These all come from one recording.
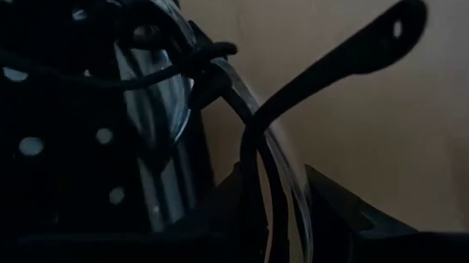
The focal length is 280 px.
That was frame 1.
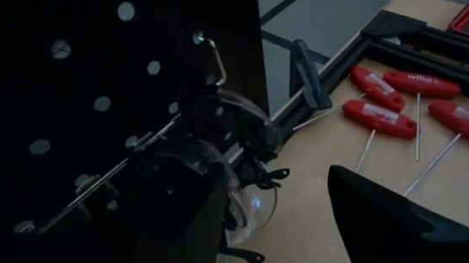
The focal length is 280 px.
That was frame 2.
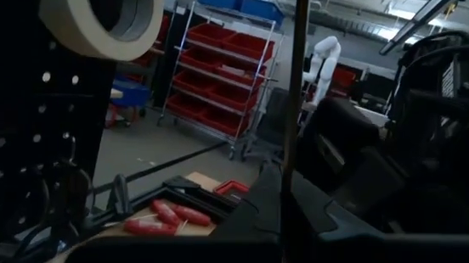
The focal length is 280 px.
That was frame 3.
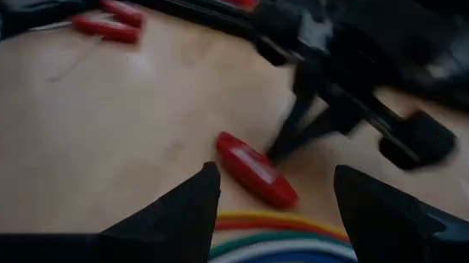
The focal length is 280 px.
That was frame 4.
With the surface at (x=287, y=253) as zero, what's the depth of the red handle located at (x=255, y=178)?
28 millimetres.
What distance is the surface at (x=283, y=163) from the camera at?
229 millimetres.
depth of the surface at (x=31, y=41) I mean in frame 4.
291 millimetres.
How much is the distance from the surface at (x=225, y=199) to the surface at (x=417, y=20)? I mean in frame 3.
2669 millimetres.
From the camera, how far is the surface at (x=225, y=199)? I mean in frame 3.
584 millimetres.
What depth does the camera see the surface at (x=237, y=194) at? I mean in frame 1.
78 millimetres.
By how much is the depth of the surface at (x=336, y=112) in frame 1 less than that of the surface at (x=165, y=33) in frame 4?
246 millimetres.
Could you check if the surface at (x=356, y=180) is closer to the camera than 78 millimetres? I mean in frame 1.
Nope.
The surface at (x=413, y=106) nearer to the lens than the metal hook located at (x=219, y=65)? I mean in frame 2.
Nope.
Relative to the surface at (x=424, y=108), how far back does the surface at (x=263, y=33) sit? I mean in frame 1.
38 millimetres.
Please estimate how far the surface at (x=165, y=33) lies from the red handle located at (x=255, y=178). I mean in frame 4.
269 millimetres.
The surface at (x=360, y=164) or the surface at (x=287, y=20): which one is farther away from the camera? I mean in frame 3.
The surface at (x=287, y=20).
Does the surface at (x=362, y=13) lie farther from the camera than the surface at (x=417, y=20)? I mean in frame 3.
Yep.
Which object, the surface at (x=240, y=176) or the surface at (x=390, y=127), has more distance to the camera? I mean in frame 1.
The surface at (x=390, y=127).
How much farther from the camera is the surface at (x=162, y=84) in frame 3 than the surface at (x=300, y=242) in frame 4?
3577 millimetres.
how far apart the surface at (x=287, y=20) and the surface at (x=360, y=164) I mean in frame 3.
3780 millimetres.
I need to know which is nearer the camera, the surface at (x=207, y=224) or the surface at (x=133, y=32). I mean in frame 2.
The surface at (x=207, y=224).
